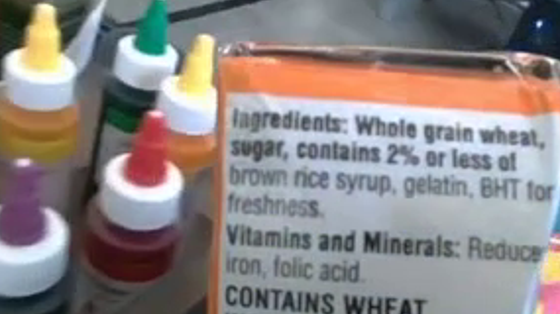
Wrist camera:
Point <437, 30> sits 3.281m from the camera.
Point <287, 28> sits 2.802m from the camera.
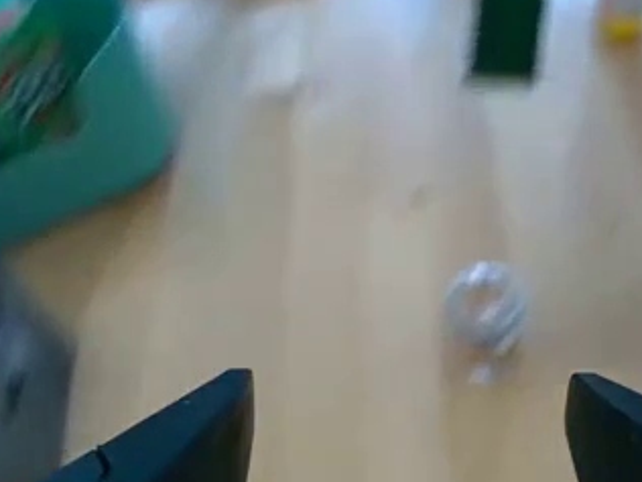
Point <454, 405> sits 0.359m from the camera.
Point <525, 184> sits 0.431m from the camera.
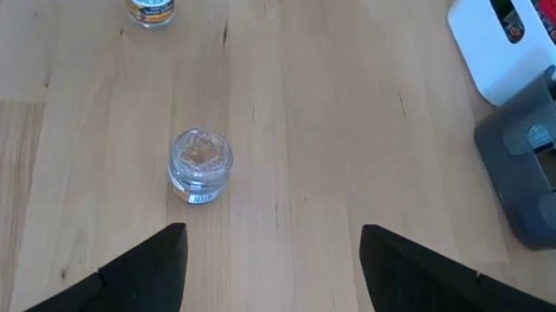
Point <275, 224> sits 0.291m from the camera.
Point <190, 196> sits 0.259m from the camera.
